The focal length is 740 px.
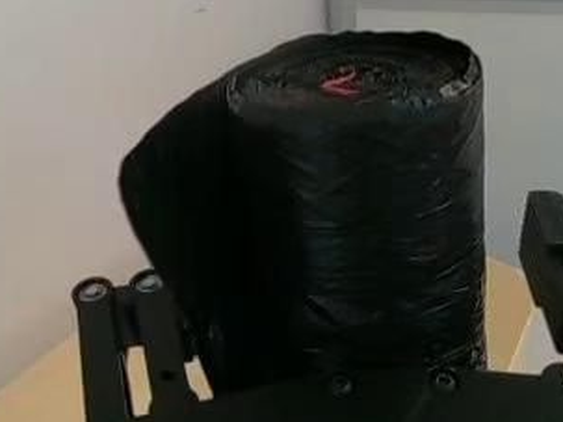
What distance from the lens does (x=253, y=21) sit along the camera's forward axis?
685mm

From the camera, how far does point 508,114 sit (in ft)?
2.639

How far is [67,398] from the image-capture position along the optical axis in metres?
0.504

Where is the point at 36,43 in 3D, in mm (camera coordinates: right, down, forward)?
(-153, -105, 469)

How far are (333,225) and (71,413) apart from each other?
42.2 cm

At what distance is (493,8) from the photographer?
763mm

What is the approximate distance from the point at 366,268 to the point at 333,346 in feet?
0.059

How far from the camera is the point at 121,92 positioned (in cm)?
54.7

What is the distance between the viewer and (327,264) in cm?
13.4

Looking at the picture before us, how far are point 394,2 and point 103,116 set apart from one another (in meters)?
0.405

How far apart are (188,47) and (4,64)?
7.09 inches

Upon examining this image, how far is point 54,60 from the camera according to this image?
0.486 metres

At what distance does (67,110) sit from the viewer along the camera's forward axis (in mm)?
507

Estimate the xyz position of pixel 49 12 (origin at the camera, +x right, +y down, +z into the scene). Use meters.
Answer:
(-0.146, -0.126, 0.471)

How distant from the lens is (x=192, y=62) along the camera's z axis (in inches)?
24.14

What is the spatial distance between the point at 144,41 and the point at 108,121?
0.067 meters

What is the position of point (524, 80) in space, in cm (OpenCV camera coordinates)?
(27.0, -14.4, 78.1)
